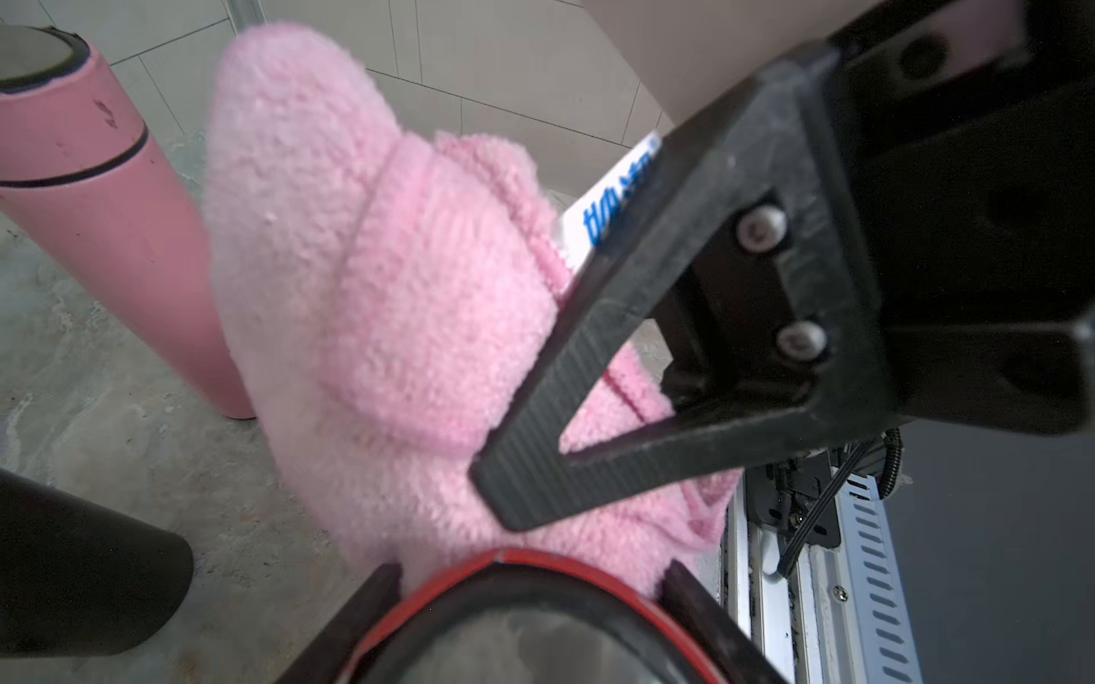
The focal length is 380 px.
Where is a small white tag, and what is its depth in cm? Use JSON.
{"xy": [587, 219], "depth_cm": 7.0}
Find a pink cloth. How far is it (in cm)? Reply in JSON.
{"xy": [393, 276], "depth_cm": 5.6}
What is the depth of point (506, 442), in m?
0.06
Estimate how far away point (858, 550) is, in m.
0.30
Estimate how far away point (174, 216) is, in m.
0.19
